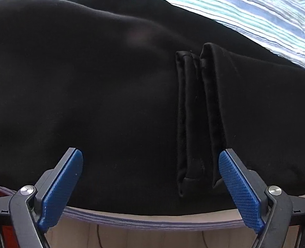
[request] Now find how far the leg hems at (199,110) is from the point at (170,135). A rough figure will do.
[reply] 3 centimeters
[request] Please give distance of the point at (246,187) from the point at (97,111).
[a] 21 centimeters
[b] 10 centimeters
[c] 44 centimeters
[reply] b
[request] In the actual world, the point at (249,121) is how far from the point at (16,156)?
[a] 11 centimeters
[b] 17 centimeters
[reply] b
[request] Estimate the camera's range to the leg hems at (199,110).
[a] 68 centimeters
[b] 14 centimeters
[c] 149 centimeters
[d] 31 centimeters
[reply] b
[request] Which of these is closer to the viewer: the point at (191,37) or the point at (246,187)?
[a] the point at (191,37)
[b] the point at (246,187)
[reply] b
[request] Estimate how far from the lens the point at (199,34) is.
[a] 32 centimeters
[b] 18 centimeters
[reply] b
